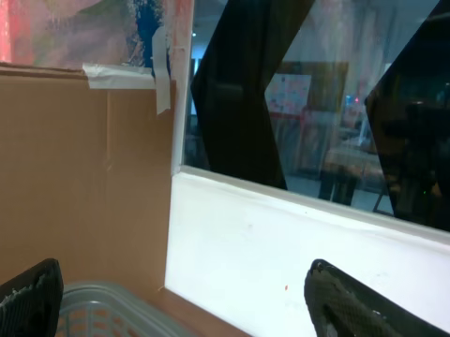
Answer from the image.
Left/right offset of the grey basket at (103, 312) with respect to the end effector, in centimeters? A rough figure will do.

For the fingers to line up with the grey basket at (103, 312), the hand should shift 12 centimeters left.

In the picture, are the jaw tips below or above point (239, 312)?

The jaw tips appear above point (239, 312) in the picture.

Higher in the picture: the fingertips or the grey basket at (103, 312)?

In the picture, the fingertips appear higher than the grey basket at (103, 312).

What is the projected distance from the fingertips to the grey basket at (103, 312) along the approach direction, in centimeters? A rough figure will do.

The along-axis distance from the fingertips to the grey basket at (103, 312) works out to 26 centimeters.

